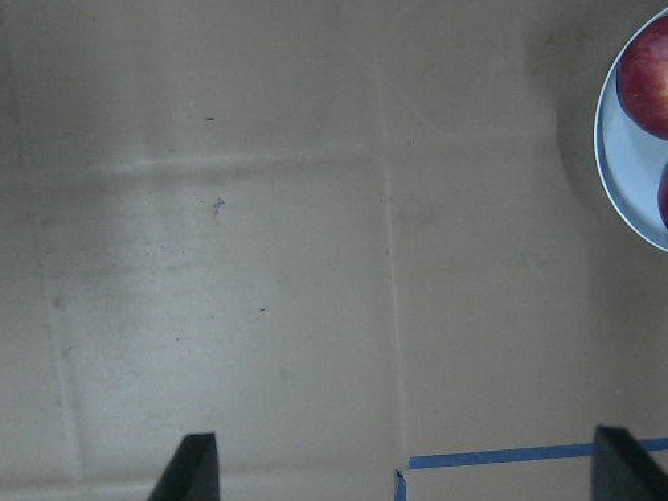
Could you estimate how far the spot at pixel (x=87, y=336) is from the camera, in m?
0.457 metres.
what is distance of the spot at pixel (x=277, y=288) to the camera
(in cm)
44.6 centimetres.
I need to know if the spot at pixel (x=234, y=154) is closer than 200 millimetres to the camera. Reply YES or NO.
NO.
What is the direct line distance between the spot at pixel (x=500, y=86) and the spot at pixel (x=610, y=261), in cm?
14.7 centimetres.
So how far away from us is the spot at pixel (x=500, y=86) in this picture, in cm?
41.3 centimetres.
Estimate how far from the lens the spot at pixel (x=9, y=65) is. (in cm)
42.2 centimetres.
